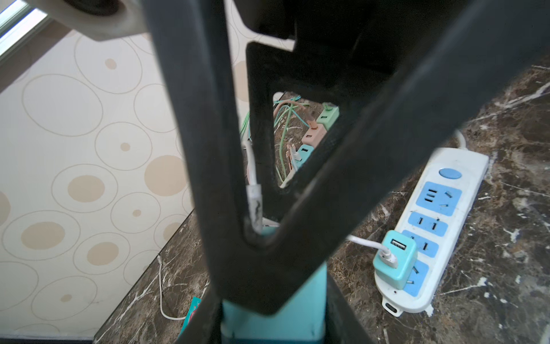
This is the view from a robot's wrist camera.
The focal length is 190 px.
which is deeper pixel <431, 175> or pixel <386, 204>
pixel <386, 204>
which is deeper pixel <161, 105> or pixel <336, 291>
pixel <161, 105>
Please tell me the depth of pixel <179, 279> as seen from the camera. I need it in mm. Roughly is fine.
415
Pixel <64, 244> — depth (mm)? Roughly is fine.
416
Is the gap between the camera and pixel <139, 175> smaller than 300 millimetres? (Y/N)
N
